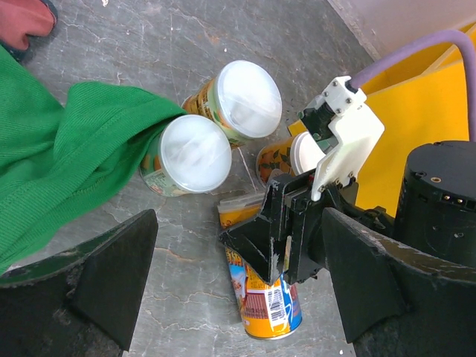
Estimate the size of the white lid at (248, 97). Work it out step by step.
Physical size ~ 7.5 cm
Endpoints: (231, 62), (267, 135)
Size in the image = sqrt((267 - 231)**2 + (135 - 62)**2) = 81 px
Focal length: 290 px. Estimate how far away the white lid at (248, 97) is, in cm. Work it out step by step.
Depth = focal length * physical size / size in the image = 290 * 7.5 / 81 = 26.9 cm
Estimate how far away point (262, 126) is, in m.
0.279
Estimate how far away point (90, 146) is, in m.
0.222
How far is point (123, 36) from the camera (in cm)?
29.4
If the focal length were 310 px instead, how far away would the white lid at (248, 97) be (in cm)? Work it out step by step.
Depth = focal length * physical size / size in the image = 310 * 7.5 / 81 = 28.7 cm
